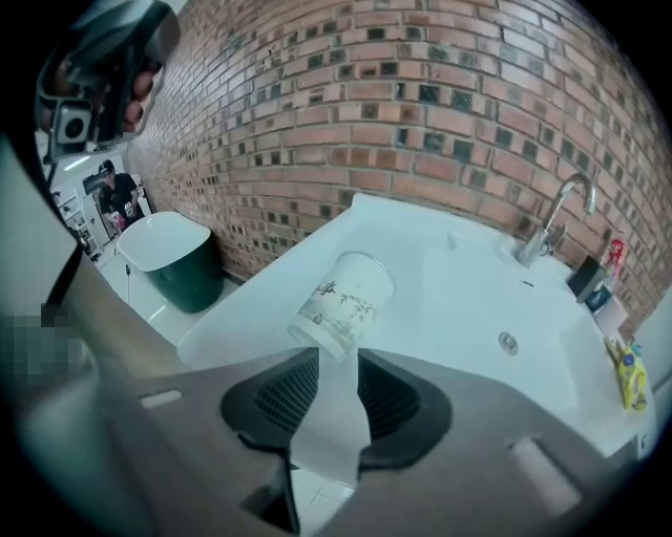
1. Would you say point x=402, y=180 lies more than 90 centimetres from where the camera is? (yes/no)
no
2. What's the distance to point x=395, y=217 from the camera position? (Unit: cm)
39.1 centimetres
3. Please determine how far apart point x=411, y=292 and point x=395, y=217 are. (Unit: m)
0.234 metres
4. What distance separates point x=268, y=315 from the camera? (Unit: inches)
6.6 inches
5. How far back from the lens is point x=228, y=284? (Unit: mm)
1242 millimetres
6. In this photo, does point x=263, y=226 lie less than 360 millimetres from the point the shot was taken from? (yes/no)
no
